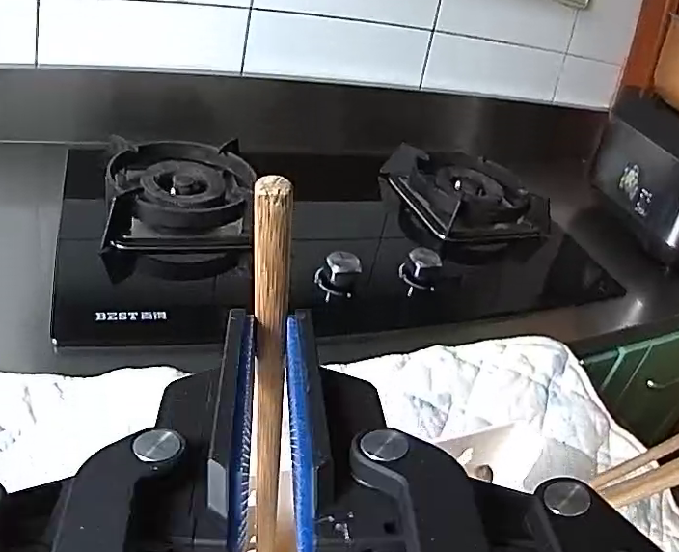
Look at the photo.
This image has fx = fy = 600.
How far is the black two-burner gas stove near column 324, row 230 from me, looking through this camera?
I'd say 77.8 cm.
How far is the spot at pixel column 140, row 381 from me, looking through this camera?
I'd say 46.7 cm.
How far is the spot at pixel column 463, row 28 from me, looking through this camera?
I'd say 97.6 cm.
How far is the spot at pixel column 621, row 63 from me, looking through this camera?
I'd say 114.9 cm.
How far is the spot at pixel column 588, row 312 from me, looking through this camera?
I'd say 74.7 cm.
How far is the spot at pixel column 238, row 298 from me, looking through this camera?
I'd say 62.3 cm.
